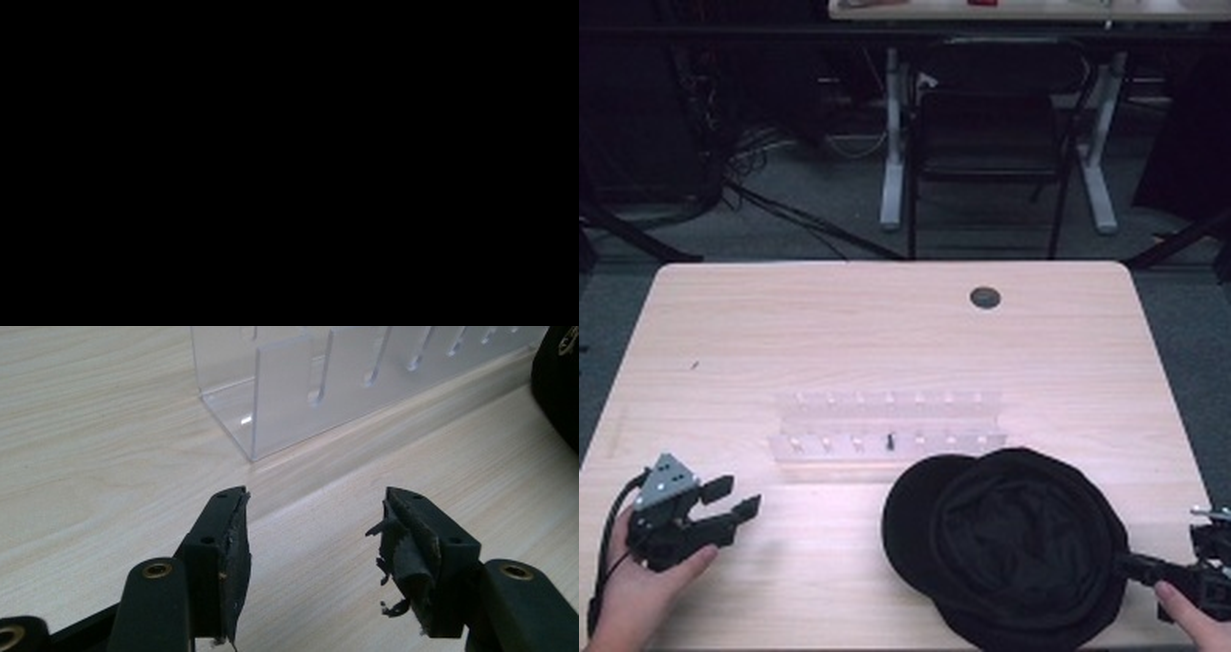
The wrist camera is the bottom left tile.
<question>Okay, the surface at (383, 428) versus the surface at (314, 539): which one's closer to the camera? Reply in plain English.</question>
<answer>Of the two, the surface at (383, 428) and the surface at (314, 539), the one nearest the camera is the surface at (314, 539).</answer>
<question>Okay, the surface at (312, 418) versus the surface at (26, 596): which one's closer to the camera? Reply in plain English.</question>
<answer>Of the two, the surface at (312, 418) and the surface at (26, 596), the one nearest the camera is the surface at (26, 596).</answer>
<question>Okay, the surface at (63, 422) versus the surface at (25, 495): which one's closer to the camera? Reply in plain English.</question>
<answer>Of the two, the surface at (63, 422) and the surface at (25, 495), the one nearest the camera is the surface at (25, 495).</answer>
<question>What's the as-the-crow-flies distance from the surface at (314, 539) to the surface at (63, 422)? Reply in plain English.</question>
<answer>Measured in 3D, the distance from the surface at (314, 539) to the surface at (63, 422) is 158 mm.</answer>
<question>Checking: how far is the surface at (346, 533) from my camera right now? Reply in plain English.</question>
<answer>The surface at (346, 533) is at a depth of 169 mm.</answer>
